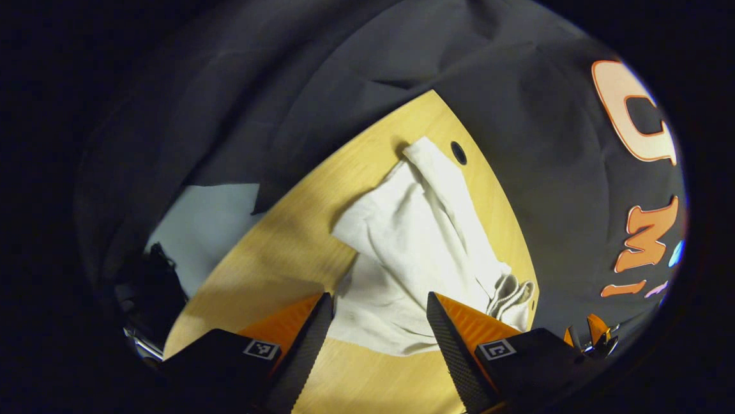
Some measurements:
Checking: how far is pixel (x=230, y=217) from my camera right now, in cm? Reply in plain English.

The distance from the camera to pixel (x=230, y=217) is 69 cm.

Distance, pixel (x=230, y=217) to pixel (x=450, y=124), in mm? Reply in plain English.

Pixel (x=230, y=217) and pixel (x=450, y=124) are 826 mm apart.

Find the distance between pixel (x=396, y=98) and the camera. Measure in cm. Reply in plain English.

The z-distance from the camera to pixel (x=396, y=98) is 36 cm.

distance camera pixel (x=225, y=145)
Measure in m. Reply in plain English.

Pixel (x=225, y=145) appears at a camera distance of 0.40 m.

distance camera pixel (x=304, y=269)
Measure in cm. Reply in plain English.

Measured from the camera, pixel (x=304, y=269) is 14 cm away.

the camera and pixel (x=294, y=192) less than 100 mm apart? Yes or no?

No

